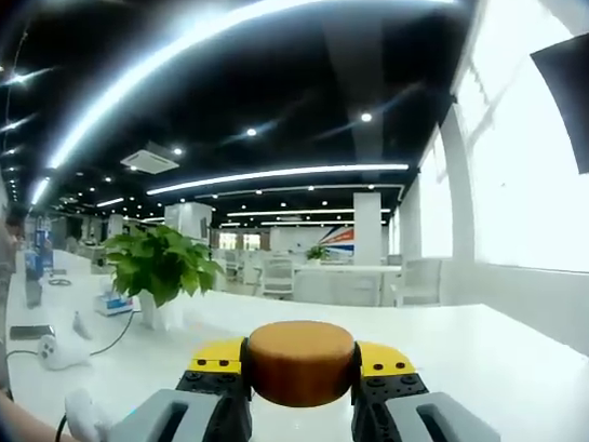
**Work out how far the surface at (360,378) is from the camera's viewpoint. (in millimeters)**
67 millimeters

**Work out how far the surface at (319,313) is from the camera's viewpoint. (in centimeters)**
88.2 centimeters

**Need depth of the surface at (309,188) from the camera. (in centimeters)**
493.1 centimeters

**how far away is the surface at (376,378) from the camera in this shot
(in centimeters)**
6.5 centimeters

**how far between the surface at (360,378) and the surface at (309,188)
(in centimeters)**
493.3 centimeters

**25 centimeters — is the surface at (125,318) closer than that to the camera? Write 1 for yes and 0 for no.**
0

